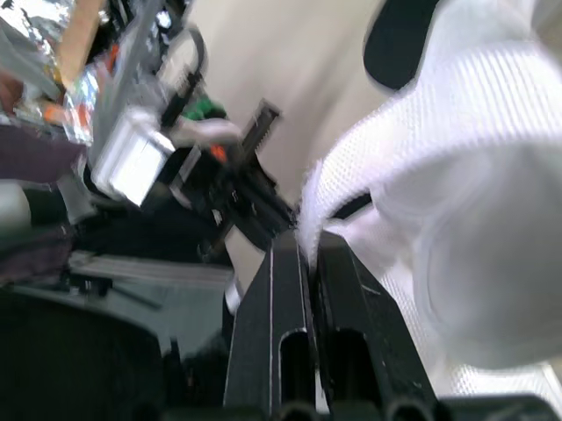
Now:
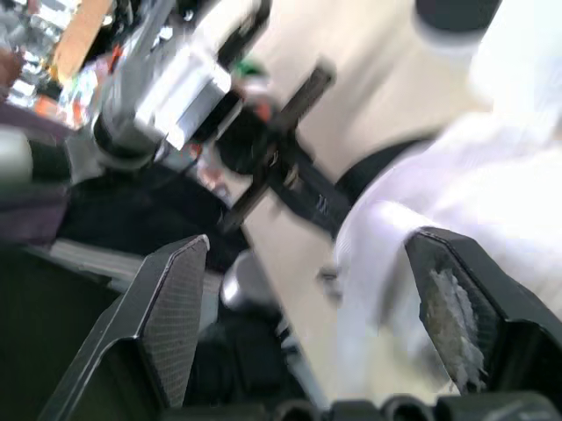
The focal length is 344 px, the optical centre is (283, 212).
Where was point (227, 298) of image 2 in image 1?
[230, 308]
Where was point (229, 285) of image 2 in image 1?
[230, 292]
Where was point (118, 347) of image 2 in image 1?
on the gripper
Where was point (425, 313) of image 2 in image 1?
on the gripper
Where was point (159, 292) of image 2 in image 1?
on the gripper
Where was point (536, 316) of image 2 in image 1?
on the gripper
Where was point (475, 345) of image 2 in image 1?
on the gripper
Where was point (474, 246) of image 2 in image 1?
on the gripper
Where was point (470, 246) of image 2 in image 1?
on the gripper
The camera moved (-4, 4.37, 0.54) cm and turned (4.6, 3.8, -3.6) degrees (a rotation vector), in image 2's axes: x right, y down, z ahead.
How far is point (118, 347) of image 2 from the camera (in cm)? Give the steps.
Match in image 1: it moves with the camera, so can't triangulate
Depth by eye ≈ 6.0 cm
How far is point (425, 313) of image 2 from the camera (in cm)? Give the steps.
Match in image 1: it moves with the camera, so can't triangulate
Depth by eye ≈ 8.7 cm
